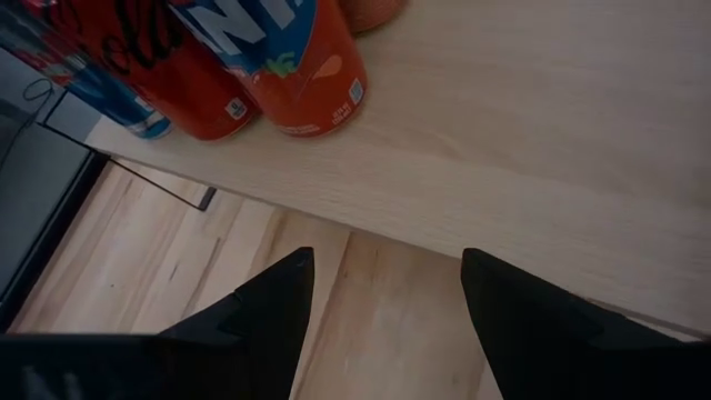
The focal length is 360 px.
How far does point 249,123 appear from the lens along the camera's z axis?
0.765 feet

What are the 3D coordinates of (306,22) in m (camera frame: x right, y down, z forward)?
(-0.021, -0.075, 0.148)

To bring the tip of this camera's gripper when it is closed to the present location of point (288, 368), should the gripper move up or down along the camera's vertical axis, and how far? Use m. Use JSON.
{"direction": "down", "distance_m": 0.018}

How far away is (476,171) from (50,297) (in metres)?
0.507

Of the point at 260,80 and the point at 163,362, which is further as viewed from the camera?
the point at 260,80

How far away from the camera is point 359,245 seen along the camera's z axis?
13.12 inches

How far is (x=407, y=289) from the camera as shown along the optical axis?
306 millimetres

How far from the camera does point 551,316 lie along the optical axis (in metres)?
0.066

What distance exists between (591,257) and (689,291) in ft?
0.106

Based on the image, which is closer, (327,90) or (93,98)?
(327,90)

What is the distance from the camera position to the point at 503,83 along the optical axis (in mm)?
190

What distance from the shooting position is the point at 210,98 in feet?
0.661

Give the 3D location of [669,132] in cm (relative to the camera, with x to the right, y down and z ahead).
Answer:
(13.6, -3.1, 15.6)

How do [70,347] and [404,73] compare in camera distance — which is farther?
[404,73]

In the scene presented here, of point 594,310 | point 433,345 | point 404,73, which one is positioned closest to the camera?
point 594,310

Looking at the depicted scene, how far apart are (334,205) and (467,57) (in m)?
0.113

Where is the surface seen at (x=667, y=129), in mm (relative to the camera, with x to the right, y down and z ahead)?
(136, -32, 157)

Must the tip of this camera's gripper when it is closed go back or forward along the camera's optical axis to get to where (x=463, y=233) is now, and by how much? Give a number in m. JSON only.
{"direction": "forward", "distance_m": 0.056}

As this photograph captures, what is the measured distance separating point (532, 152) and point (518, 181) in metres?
0.017

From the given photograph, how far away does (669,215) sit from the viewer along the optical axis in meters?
0.144

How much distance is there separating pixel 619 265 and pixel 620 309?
17mm

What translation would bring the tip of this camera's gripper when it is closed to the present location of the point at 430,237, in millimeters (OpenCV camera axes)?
(24, -3, 60)

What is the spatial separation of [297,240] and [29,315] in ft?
1.148

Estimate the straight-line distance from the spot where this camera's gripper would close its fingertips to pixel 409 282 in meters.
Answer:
0.207

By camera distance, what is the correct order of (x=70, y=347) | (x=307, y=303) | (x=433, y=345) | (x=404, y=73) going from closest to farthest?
(x=70, y=347)
(x=307, y=303)
(x=404, y=73)
(x=433, y=345)

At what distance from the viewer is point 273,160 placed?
0.216 metres

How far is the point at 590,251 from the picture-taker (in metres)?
0.147
